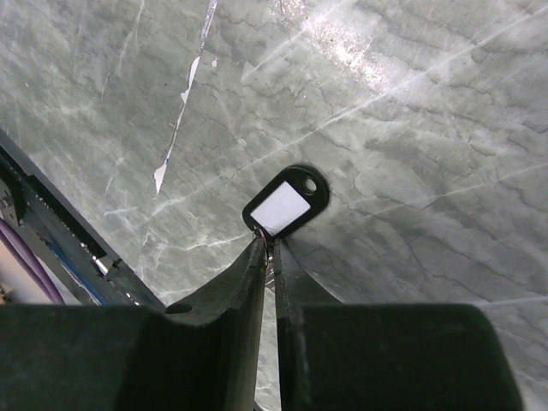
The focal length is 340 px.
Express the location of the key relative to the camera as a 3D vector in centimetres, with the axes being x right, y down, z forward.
(0.3, 0.1, 13.7)
